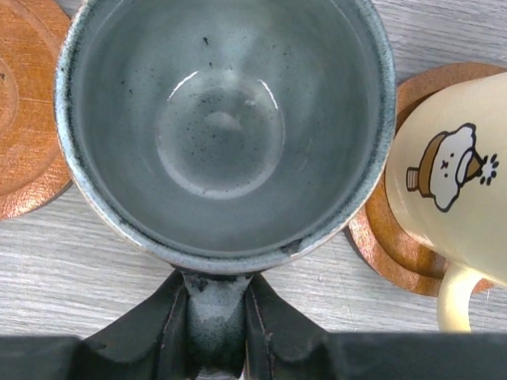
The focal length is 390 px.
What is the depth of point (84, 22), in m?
0.092
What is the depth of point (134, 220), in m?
0.095
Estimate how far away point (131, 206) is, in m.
0.104
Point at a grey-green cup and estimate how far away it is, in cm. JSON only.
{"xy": [224, 108], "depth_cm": 12.6}
